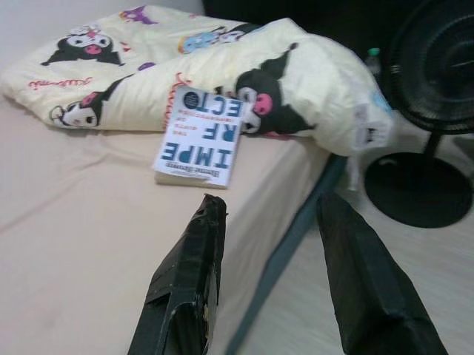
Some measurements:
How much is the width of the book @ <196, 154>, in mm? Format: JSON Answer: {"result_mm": 144}
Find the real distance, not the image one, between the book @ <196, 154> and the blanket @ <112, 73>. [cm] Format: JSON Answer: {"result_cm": 44}
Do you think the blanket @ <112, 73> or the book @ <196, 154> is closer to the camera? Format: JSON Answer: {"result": "book"}
